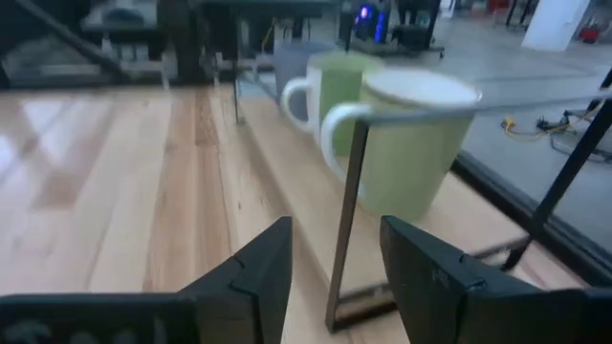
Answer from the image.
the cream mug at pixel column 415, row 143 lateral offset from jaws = right by 7.9 centimeters
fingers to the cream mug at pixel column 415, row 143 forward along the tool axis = 15.2 centimeters
